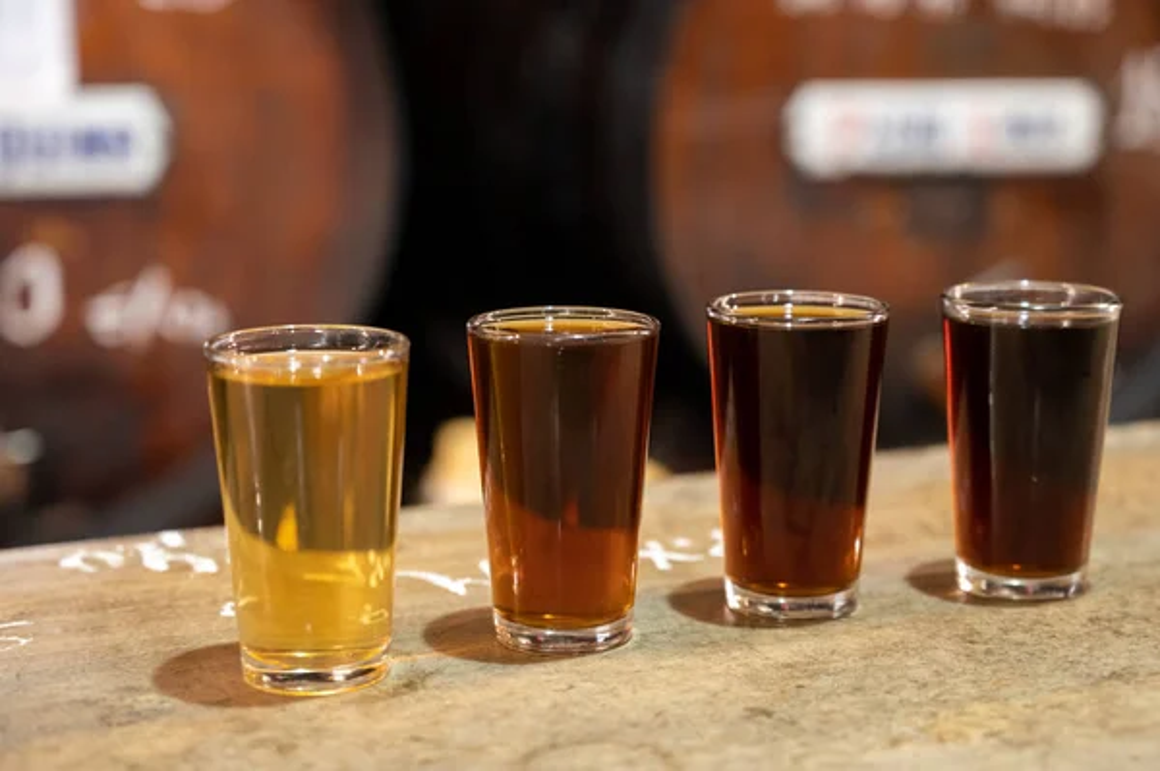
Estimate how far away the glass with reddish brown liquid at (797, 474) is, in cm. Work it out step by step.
Endpoints: (797, 289), (797, 619)
True span ≈ 10.0 cm
Span in the image = 619 - 289 = 330 px
Focal length ≈ 3260 px
Depth = focal length · true span / span in the image = 3260 · 10.0 / 330 = 98.8 cm
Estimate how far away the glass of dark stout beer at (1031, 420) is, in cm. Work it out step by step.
Endpoints: (1031, 279), (1031, 598)
True span ≈ 9.9 cm
Span in the image = 598 - 279 = 319 px
Depth = focal length · true span / span in the image = 3260 · 9.9 / 319 = 101.2 cm
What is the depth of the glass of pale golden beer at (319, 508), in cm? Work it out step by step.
Endpoints: (305, 324), (305, 695)
True span ≈ 10.6 cm
Span in the image = 695 - 324 = 371 px
Depth = focal length · true span / span in the image = 3260 · 10.6 / 371 = 93.1 cm
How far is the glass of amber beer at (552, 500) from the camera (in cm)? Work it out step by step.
Endpoints: (563, 306), (563, 652)
True span ≈ 10.2 cm
Span in the image = 652 - 306 = 346 px
Depth = focal length · true span / span in the image = 3260 · 10.2 / 346 = 96.1 cm
